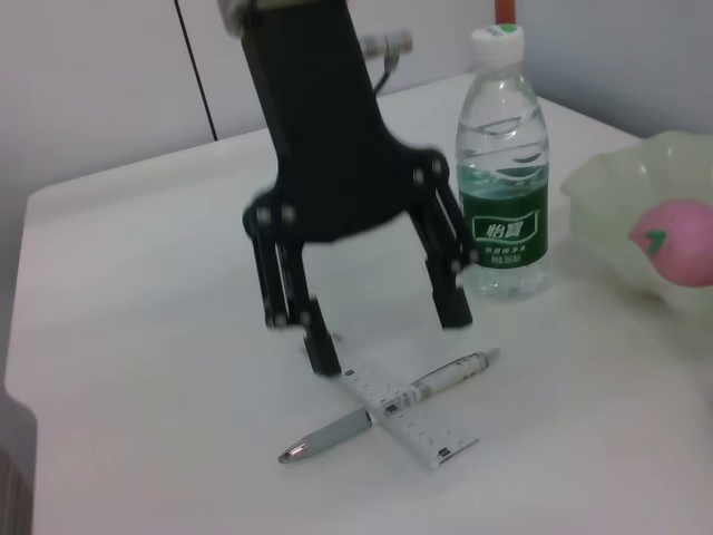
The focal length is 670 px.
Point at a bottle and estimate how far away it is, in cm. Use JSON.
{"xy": [504, 190], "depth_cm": 43.2}
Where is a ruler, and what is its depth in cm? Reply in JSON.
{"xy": [429, 436], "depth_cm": 36.8}
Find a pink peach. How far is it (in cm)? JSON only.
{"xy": [674, 239], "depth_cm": 42.4}
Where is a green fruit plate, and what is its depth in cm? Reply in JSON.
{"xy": [607, 195], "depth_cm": 51.2}
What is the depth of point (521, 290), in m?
0.47
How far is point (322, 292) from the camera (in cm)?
52.2
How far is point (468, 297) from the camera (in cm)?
49.0
